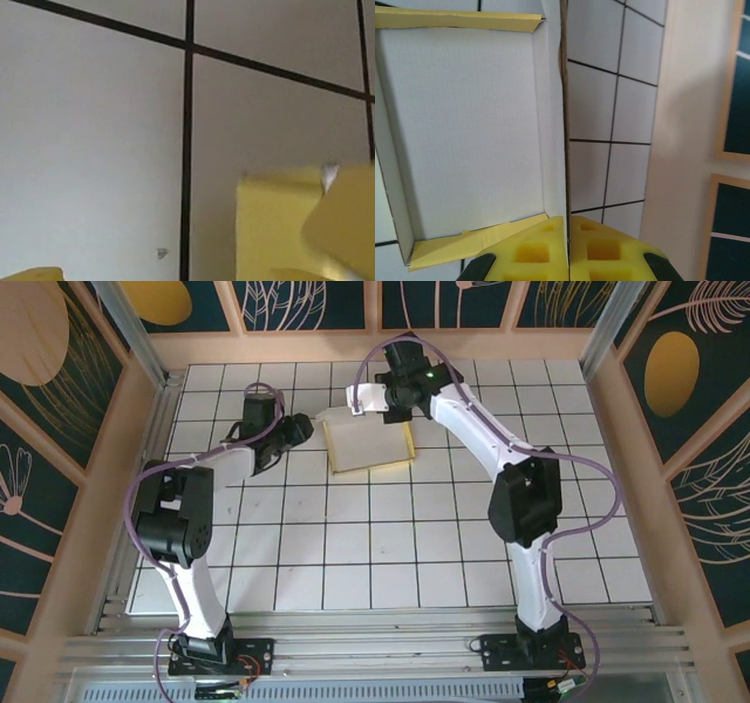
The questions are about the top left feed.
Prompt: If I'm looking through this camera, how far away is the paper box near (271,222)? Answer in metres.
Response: Approximately 0.145 metres

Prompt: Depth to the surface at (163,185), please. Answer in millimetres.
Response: Approximately 193 millimetres

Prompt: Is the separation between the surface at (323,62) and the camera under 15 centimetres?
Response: Nope

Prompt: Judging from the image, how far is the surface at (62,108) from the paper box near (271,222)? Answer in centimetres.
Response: Approximately 7.6 centimetres

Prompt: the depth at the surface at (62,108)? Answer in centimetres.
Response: Approximately 17.7 centimetres

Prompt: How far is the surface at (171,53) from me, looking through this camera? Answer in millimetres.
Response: Approximately 205 millimetres

